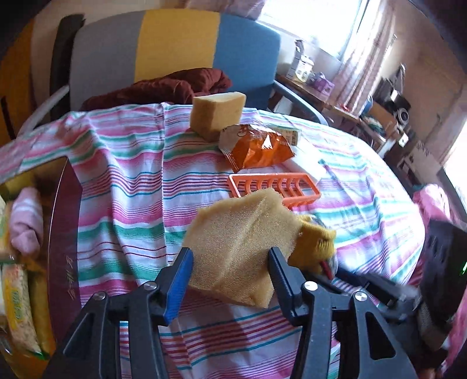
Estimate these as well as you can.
gripper aperture needed for the orange snack bag seen at 248,146? 2.6 inches
the depth at the orange snack bag seen at 248,146? 9.0 inches
i need the depth for the orange plastic rack seen at 286,183 10.4 inches
Distance of the yellow sponge seen at 214,112 from the lens? 9.5 inches
